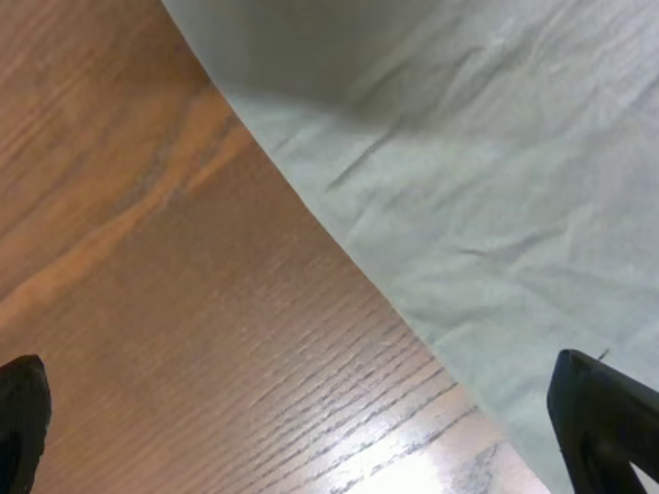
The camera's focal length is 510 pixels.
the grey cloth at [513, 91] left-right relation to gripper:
right
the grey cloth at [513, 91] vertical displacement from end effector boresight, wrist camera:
up: 0.029m
